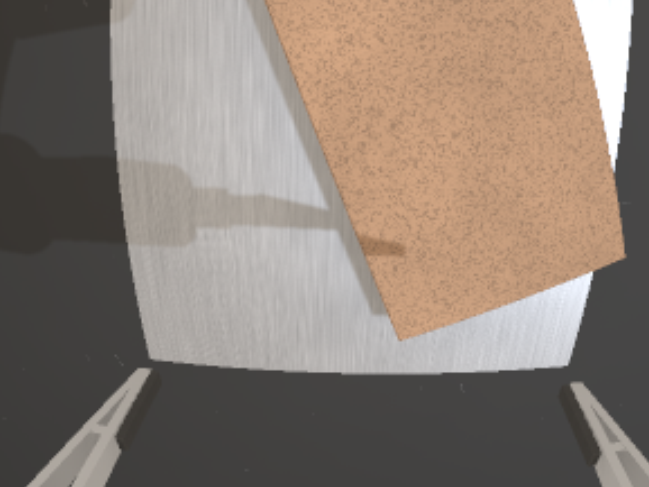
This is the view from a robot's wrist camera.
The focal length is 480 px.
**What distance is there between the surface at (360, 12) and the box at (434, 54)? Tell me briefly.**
Just about 29 mm.

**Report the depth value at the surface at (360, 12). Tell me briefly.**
Looks like 144 mm.

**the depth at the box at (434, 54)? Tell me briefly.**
Somewhere near 148 mm.

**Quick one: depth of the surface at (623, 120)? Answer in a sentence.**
It's about 171 mm away.

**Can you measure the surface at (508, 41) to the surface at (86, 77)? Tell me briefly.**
Around 168 mm.

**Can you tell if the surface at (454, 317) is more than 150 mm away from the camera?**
Yes.

